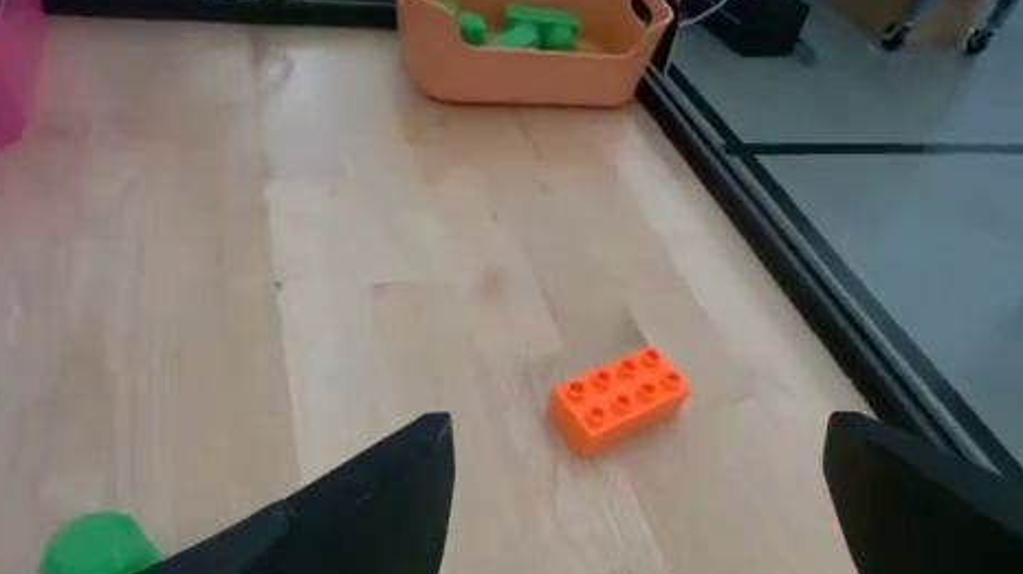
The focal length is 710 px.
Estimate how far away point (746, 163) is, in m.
2.23
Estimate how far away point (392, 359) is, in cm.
34.6
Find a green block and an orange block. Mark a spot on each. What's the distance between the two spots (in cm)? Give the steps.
Green block: pixel (100, 548), depth: about 22.5 cm
Orange block: pixel (608, 403), depth: about 33.1 cm
Gap in the image plane: about 17.1 cm
Depth gap = 33.1 - 22.5 = 10.6 cm
Distance = sqrt(gap in the image plane^2 + depth gap^2) = sqrt(17.1^2 + 10.6^2) = 20.1 cm
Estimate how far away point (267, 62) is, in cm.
51.2
